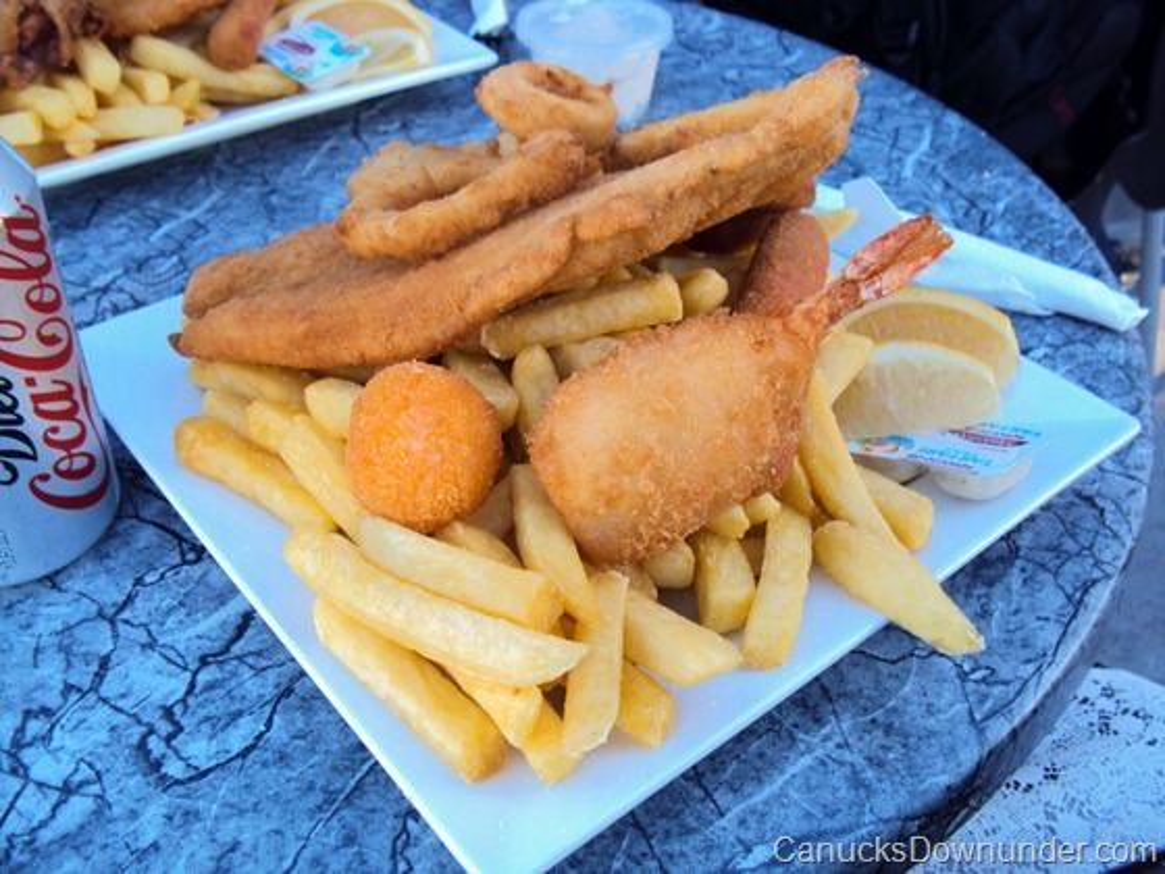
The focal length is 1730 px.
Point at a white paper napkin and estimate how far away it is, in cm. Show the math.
Position in the image: (985, 267)
Edge pixels: (818, 200), (1138, 321)
Apparent span = √((1138 − 818)² + (321 − 200)²) = 342 px
True span ≈ 11.8 cm
Depth = focal length × true span ÷ apparent span = 1730 × 11.8 ÷ 342 = 59.7 cm
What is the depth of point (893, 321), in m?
0.537
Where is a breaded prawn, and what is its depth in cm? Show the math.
Position in the image: (700, 408)
Edge pixels: (562, 512), (937, 229)
Apparent span = √((937 − 562)² + (512 − 229)²) = 470 px
True span ≈ 12.1 cm
Depth = focal length × true span ÷ apparent span = 1730 × 12.1 ÷ 470 = 44.5 cm
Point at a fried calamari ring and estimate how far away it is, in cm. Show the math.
Position in the image: (469, 202)
Edge pixels: (348, 248), (585, 157)
Apparent span = √((585 − 348)² + (248 − 157)²) = 254 px
True span ≈ 7.2 cm
Depth = focal length × true span ÷ apparent span = 1730 × 7.2 ÷ 254 = 49.0 cm
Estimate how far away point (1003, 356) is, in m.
0.528
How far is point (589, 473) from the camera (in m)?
0.438
